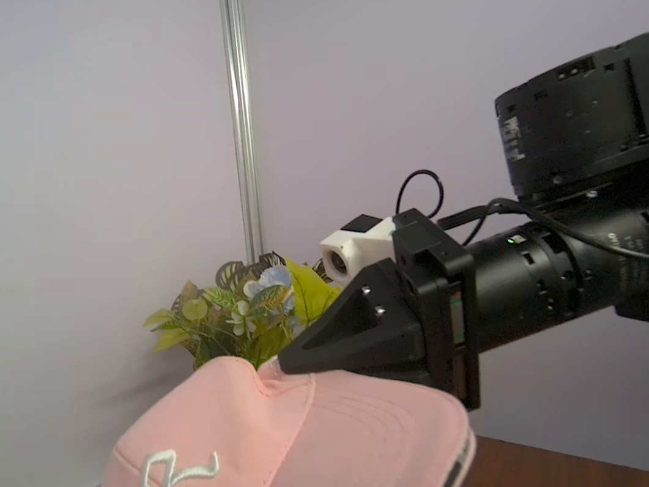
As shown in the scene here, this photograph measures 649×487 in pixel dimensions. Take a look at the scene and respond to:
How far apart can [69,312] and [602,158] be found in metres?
0.551

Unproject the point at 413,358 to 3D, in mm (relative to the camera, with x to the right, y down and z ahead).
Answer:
(43, 56, 214)

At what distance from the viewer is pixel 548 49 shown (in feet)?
1.887

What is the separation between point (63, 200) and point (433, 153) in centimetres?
51.4

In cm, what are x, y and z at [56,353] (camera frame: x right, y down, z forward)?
(-35.1, 13.4, 47.4)

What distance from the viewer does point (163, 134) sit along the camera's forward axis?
2.114ft

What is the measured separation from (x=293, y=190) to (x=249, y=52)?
240 millimetres

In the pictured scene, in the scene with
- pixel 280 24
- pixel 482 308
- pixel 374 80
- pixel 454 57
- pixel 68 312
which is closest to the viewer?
pixel 482 308

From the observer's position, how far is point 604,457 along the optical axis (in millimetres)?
580

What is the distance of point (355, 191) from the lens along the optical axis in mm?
710

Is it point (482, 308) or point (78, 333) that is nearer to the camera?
point (482, 308)

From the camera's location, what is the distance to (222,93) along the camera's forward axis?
76.3 cm

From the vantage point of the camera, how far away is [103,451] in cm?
51.4

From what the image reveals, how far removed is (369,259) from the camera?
302 millimetres

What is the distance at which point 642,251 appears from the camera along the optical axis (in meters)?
0.236

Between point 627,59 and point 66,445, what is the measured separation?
0.629 meters

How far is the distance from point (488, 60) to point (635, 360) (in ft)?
1.269

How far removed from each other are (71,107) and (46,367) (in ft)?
1.047

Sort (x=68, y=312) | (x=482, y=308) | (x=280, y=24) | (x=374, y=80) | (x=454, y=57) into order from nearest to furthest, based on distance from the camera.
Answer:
1. (x=482, y=308)
2. (x=68, y=312)
3. (x=454, y=57)
4. (x=374, y=80)
5. (x=280, y=24)

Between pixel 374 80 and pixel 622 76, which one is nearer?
pixel 622 76

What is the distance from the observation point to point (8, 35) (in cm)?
45.4

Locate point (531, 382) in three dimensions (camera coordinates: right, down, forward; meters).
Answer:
(0.279, 0.185, 0.613)
